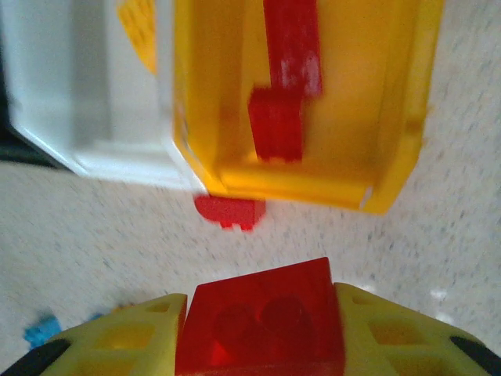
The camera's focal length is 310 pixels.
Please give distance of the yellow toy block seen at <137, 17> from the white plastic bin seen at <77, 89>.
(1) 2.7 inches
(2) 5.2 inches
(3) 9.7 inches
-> 1
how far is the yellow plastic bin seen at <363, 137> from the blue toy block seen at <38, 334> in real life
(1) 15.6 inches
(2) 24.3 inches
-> 1
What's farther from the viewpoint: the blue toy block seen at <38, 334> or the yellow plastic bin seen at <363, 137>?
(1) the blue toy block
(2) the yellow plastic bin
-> 1
